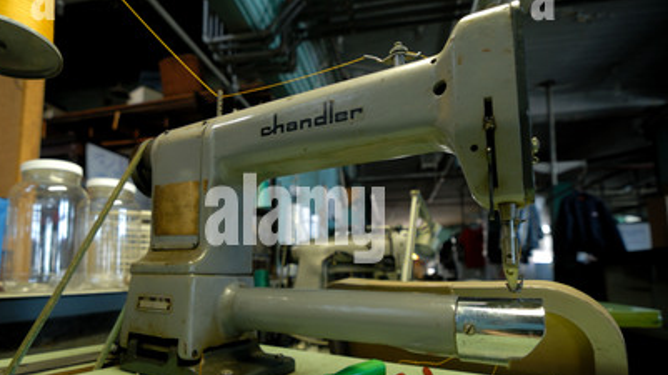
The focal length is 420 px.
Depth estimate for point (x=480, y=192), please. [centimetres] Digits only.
38.1
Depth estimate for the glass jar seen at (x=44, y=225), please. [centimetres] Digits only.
81.4
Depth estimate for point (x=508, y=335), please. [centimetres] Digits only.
31.8
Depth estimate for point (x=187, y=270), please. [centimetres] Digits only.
44.7
